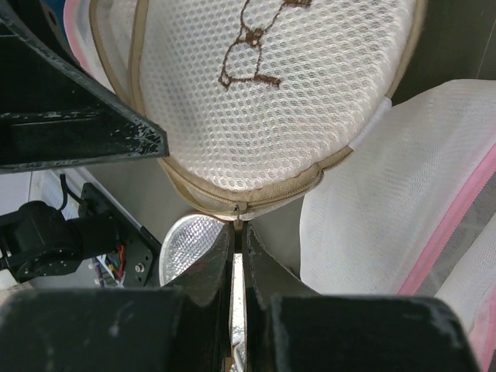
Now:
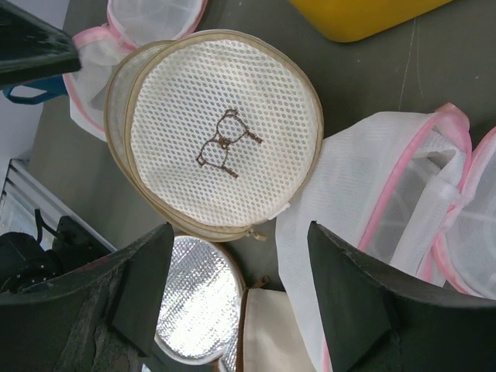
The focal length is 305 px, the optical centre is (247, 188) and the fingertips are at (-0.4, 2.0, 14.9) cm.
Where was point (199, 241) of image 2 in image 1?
[216, 222]
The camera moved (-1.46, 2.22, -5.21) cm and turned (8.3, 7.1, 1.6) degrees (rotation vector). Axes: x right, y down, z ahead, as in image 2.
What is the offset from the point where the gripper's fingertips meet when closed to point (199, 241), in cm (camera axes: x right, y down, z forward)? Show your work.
Same point in image 1: (216, 222)
Lens distortion: small
Without the rotation = (216, 222) rotated by (-8.3, -7.1, -1.6) degrees = (177, 271)
Disparity in y = 271 − 241 = 30 px
Pixels from centre = 271 − 188 = 83 px
Depth = (focal length × move down − pixels from centre × move ahead) / disparity = (305 × 2.22 − 83 × (-5.21)) / 30 = (677.1 − (-432.43)) / 30 = 1109.53 / 30 = 37.0 cm
Right of the camera = (x − centre x) × depth / focal length = (199 − 247) × 37.0 / 305 = -5.8 cm
Down from the camera = (y − centre y) × depth / focal length = (241 − 188) × 37.0 / 305 = 6.4 cm
Offset = (right, down, depth) − fingertips = (-5.8, 6.4, 37.0) − (-0.4, 2.0, 14.9) = (-5.4, 4.4, 22.1) cm
Between the fingers? no
